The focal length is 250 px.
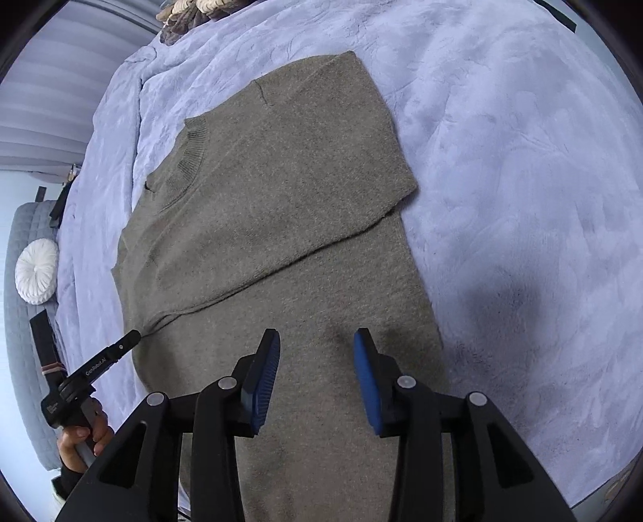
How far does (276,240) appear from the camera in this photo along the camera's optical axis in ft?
0.616

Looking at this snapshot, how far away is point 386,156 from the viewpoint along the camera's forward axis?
149mm

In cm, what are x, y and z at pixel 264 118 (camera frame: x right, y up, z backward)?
(-4.8, 14.1, -18.8)

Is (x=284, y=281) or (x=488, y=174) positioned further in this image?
(x=284, y=281)

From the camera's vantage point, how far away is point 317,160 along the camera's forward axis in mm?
171

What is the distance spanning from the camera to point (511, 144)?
105 millimetres

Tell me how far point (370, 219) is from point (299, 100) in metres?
0.122

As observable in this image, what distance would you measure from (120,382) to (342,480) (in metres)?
0.482

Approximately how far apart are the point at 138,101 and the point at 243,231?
541mm

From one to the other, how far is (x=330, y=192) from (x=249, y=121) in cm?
11.8

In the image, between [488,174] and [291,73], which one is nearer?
[488,174]

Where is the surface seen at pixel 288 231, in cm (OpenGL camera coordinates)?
(-2.2, 3.3, -18.3)

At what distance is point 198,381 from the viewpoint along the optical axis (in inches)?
9.27

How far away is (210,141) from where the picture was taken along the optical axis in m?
0.223

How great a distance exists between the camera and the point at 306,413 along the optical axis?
17.8 centimetres

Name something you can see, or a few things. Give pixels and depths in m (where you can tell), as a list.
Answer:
- round white cushion (37, 271)
- sweater (281, 193): 0.184 m

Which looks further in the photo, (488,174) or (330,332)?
(330,332)

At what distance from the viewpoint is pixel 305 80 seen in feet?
0.547
